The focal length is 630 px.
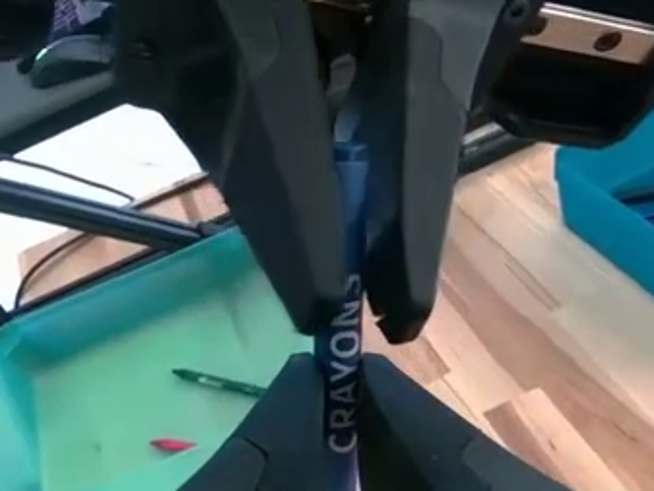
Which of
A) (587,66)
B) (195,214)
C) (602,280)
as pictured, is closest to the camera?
(587,66)

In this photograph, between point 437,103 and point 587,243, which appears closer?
point 437,103

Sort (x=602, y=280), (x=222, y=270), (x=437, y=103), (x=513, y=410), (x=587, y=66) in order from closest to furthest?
(x=437, y=103) < (x=587, y=66) < (x=513, y=410) < (x=602, y=280) < (x=222, y=270)

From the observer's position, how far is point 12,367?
497 mm

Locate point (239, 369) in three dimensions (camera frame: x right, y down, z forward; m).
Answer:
(-0.071, 0.100, 0.497)

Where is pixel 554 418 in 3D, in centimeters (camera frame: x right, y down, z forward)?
(15.0, 11.5, 42.4)

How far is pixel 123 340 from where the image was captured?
21.30 inches

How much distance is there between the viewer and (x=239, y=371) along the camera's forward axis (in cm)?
49.6

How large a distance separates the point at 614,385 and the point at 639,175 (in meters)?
0.225

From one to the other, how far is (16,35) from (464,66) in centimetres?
9.4

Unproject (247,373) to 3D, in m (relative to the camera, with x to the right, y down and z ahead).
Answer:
(-0.064, 0.102, 0.492)

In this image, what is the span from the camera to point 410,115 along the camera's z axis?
0.099 metres

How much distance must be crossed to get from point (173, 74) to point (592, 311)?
43.5 cm

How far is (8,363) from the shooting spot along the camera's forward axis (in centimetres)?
49.2

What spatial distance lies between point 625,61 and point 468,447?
0.436ft

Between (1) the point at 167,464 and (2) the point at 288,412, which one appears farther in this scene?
(1) the point at 167,464

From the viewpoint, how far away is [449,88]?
0.102 metres

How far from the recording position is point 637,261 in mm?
471

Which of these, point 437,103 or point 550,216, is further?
point 550,216

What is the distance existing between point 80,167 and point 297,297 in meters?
0.738

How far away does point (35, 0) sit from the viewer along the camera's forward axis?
13.5 centimetres

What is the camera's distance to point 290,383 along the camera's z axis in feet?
0.301

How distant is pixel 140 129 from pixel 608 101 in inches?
27.92
